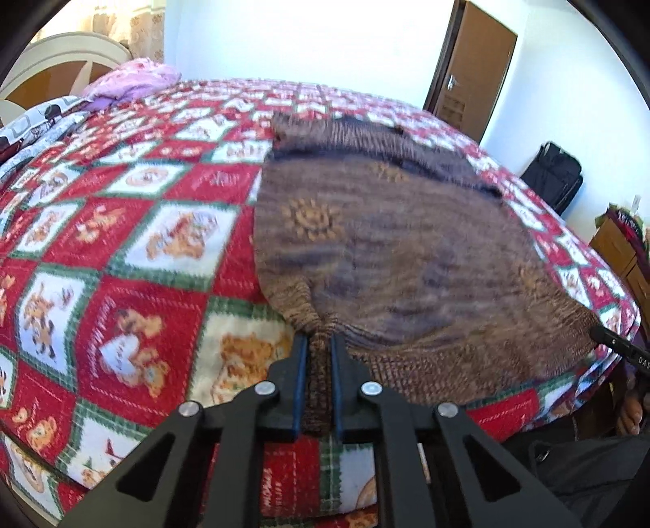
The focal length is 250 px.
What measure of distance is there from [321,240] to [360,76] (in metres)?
2.419

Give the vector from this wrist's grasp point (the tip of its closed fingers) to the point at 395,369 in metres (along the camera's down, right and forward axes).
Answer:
(0.019, 0.045, 0.003)

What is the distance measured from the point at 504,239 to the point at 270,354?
12.68 inches

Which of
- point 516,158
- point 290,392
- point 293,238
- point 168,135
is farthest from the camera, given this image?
point 516,158

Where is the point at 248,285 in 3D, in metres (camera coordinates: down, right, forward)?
(0.006, -0.047, 0.165)

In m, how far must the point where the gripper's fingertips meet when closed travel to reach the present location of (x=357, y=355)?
0.026

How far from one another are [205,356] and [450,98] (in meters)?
2.736

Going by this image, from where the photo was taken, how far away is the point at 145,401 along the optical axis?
10.4 cm

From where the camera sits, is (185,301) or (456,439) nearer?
(456,439)

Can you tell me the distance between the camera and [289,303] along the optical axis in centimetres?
15.4

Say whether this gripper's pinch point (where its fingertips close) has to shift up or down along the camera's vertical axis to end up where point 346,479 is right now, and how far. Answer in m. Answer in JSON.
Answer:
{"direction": "down", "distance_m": 0.073}

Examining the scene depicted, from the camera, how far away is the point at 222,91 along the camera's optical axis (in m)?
0.650

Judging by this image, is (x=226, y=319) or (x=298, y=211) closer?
(x=226, y=319)

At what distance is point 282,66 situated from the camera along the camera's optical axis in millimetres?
1607

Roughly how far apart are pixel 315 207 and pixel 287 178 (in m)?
0.059

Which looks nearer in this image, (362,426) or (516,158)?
(362,426)

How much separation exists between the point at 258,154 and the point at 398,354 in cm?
29.2

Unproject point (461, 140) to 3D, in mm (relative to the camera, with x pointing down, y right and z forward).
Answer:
(-498, 524, 695)

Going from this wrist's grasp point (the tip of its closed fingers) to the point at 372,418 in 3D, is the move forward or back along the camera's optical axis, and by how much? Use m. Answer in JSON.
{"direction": "back", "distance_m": 0.065}

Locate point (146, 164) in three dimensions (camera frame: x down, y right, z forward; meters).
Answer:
(-0.143, -0.218, 0.237)

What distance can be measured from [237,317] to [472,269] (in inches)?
8.62

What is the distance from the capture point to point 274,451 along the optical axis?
10.4 cm

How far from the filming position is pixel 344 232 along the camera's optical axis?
20.6cm

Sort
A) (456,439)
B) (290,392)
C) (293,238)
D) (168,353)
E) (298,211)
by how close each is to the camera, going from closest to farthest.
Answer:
(456,439), (290,392), (168,353), (293,238), (298,211)

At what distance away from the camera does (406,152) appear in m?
0.342

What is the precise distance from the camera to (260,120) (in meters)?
0.425

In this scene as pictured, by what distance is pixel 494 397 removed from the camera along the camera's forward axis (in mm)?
133
